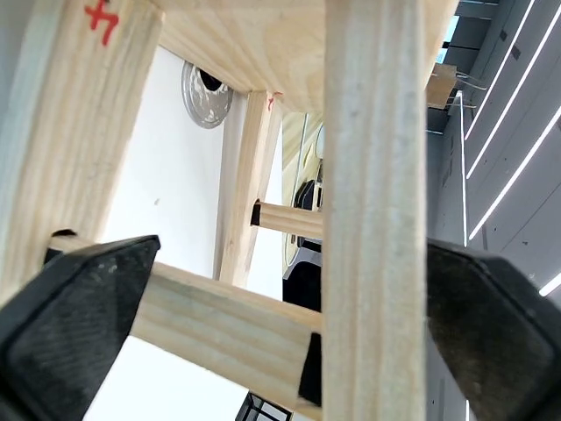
Q: Could you check which is nearer to the camera, the spot at pixel (47, 320) or the spot at pixel (105, 140)?
A: The spot at pixel (47, 320).
Q: camera distance: the spot at pixel (255, 192) less than the spot at pixel (187, 290)?
A: No.
Q: What distance separates the spot at pixel (201, 256) from the camera?
A: 0.23 m.
Q: The spot at pixel (382, 299) — depth?
A: 0.06 m.
Q: camera to the spot at pixel (61, 371) distance pls
A: 0.06 m.
Q: How far from the spot at pixel (255, 192) is the spot at pixel (105, 140)?
A: 0.17 m.
Q: Straight-line distance, the spot at pixel (47, 320) to the spot at pixel (201, 256)?
A: 0.19 m.
